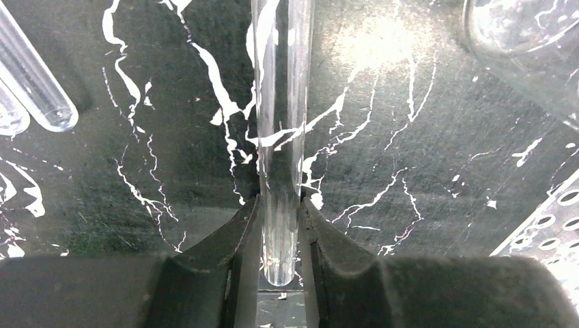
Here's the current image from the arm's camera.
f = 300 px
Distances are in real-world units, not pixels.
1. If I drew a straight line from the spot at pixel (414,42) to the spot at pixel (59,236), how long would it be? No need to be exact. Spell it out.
one hundred ninety-six millimetres
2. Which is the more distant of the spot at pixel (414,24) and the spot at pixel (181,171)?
the spot at pixel (181,171)
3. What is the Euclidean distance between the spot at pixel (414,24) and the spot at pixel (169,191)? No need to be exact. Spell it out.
one hundred twenty-three millimetres
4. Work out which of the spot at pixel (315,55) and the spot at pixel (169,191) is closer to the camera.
the spot at pixel (315,55)
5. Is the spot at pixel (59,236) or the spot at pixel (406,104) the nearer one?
the spot at pixel (406,104)
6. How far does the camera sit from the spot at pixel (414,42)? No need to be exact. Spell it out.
one hundred one millimetres
